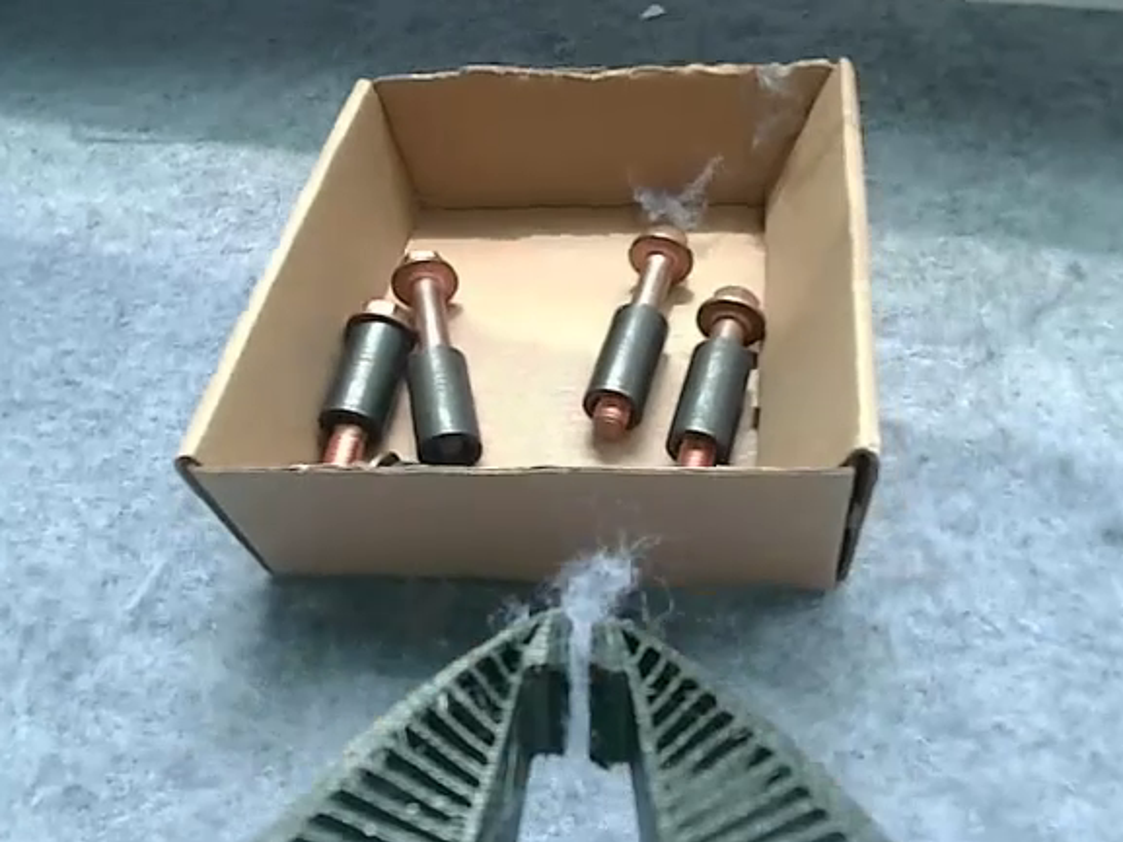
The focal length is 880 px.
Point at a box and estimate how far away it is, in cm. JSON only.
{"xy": [526, 174], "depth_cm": 29.1}
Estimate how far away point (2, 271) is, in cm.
31.6
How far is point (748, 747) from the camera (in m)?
0.10
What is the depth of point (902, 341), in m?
0.26
